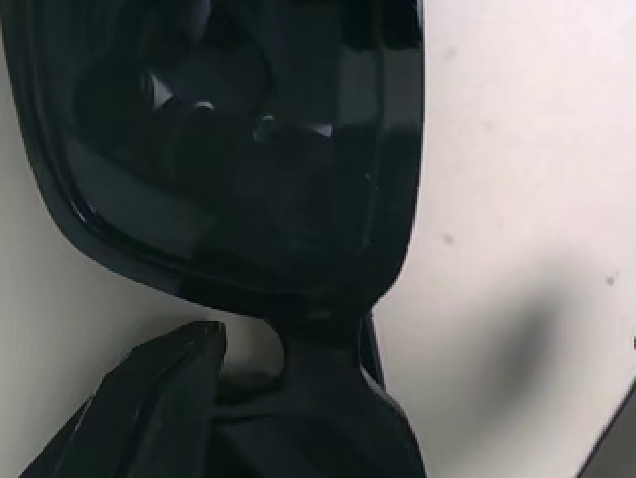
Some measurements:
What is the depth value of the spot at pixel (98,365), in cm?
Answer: 12.9 cm
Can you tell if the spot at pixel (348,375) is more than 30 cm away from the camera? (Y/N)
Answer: N
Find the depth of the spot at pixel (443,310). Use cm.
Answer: 14.6 cm
